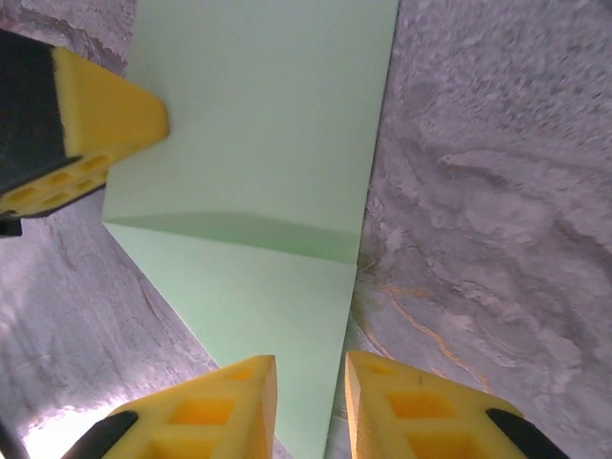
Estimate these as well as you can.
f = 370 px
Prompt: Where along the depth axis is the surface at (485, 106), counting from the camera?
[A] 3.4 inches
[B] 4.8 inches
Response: [B]

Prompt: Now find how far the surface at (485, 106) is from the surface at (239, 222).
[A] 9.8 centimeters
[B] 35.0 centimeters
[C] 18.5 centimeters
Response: [A]

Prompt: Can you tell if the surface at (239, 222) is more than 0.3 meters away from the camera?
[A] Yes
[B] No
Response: [B]

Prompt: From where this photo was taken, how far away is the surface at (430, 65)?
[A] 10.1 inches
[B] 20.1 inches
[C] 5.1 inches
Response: [C]

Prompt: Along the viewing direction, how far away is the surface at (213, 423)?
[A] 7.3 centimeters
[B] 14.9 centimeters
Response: [A]

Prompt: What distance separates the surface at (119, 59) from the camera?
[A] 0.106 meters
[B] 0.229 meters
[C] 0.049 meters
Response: [B]

